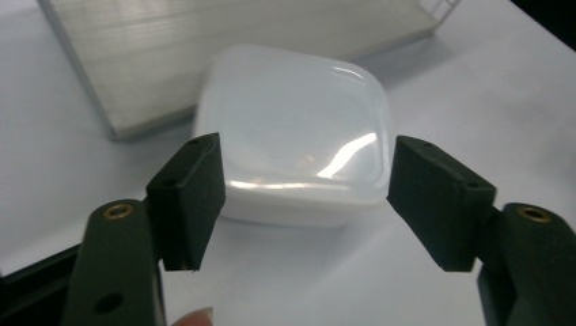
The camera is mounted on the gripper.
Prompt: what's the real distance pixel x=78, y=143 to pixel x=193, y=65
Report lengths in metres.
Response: roughly 0.103 metres

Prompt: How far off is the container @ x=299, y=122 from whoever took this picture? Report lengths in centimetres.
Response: roughly 17.8 centimetres

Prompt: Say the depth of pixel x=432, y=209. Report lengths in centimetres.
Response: roughly 8.8 centimetres

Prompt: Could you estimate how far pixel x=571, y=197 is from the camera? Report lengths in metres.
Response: roughly 0.297 metres

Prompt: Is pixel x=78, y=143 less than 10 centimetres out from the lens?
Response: no

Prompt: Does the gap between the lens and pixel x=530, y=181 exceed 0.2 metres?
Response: yes

